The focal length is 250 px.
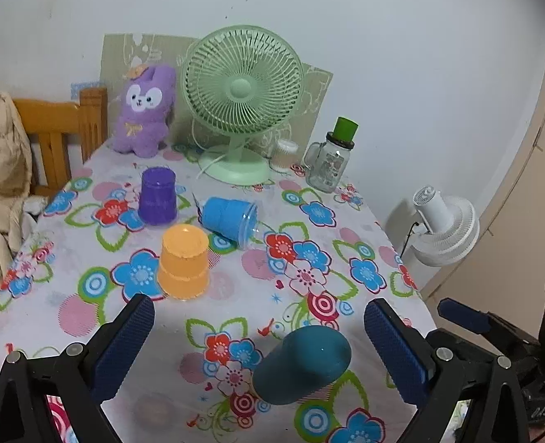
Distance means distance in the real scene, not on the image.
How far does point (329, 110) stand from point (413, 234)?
50.6cm

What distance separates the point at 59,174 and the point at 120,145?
28.8cm

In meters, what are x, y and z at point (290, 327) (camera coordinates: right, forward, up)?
(0.025, 0.313, -0.140)

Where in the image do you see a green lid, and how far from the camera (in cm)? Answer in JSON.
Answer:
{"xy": [346, 129], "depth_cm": 54.9}

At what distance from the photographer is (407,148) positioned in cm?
75.3

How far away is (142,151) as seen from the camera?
520mm

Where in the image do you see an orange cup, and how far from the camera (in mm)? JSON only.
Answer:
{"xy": [183, 261], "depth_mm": 257}

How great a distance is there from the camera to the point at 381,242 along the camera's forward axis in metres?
0.54

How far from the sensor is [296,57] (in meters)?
0.36

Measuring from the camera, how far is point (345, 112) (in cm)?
65.3

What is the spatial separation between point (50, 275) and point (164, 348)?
19.5 centimetres

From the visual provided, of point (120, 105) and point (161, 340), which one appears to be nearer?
point (161, 340)

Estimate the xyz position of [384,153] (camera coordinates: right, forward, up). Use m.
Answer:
(0.370, 0.755, 0.223)

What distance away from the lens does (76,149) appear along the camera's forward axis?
1.809 feet

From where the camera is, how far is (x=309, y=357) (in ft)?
0.57

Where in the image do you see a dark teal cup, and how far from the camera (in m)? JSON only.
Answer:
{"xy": [302, 364], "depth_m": 0.170}

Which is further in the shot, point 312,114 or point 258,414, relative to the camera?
point 312,114

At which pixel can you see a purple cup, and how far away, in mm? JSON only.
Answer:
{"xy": [158, 196], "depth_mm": 349}

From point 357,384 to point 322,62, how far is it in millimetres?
683

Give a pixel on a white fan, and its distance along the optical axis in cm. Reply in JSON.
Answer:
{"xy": [444, 224], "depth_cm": 72.1}

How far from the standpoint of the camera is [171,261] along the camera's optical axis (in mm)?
257

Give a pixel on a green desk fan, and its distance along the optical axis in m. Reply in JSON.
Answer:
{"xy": [242, 101], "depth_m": 0.396}

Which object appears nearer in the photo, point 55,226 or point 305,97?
point 55,226
